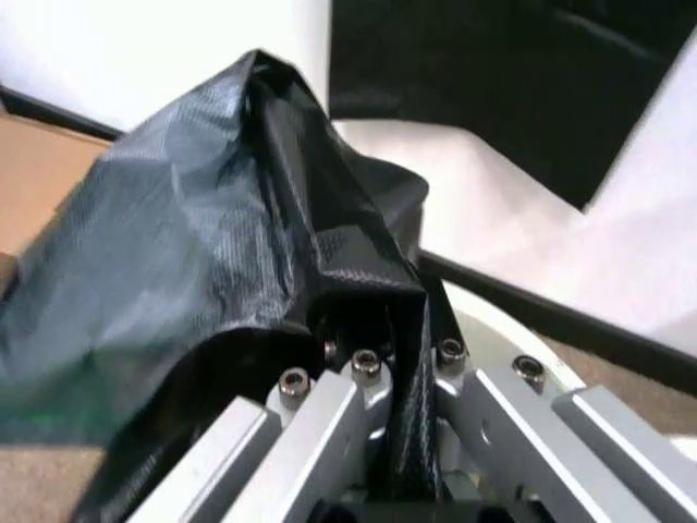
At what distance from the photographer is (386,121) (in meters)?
0.451

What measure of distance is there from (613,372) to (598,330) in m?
0.053

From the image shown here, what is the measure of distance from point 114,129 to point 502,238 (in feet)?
1.876

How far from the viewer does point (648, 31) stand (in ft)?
0.907

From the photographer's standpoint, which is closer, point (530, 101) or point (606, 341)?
point (530, 101)

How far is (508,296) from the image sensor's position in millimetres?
524

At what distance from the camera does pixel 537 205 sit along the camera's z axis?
452 mm

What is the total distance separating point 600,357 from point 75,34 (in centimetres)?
79.9

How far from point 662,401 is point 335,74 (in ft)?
1.829

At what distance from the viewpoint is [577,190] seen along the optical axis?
37.0cm

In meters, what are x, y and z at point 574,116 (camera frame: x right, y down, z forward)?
(0.218, -0.104, 0.335)

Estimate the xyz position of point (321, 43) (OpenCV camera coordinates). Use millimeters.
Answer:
(-26, -190, 411)

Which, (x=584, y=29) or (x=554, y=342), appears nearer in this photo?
(x=584, y=29)

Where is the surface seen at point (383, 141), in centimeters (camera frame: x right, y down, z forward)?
(5.1, -11.9, 46.7)

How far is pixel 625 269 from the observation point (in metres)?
0.462

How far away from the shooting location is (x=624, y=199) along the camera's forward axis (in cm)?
41.8

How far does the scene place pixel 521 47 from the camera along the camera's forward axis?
1.098ft

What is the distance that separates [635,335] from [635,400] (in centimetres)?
6.8

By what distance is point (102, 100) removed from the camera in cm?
49.7

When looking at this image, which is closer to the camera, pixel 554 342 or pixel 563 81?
pixel 563 81

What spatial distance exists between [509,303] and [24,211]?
0.648 meters
